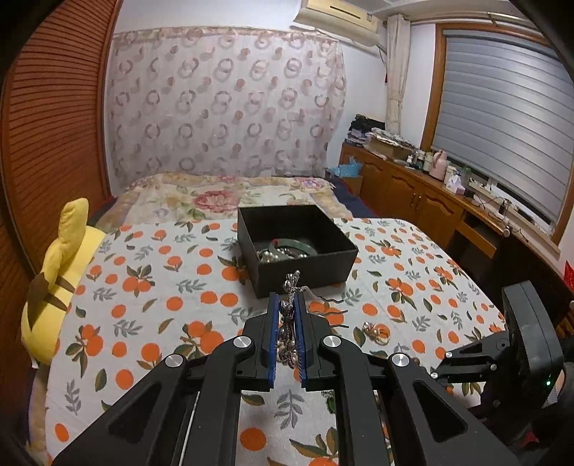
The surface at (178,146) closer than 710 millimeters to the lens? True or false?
false
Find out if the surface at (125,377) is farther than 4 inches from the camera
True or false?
true
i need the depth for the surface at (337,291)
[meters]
The depth is 0.283 meters.
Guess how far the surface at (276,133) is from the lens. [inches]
I'd say 77.1 inches.
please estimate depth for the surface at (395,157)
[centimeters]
Depth: 162.8 centimeters.
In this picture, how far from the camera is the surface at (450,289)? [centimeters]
31.2 centimeters, roughly.
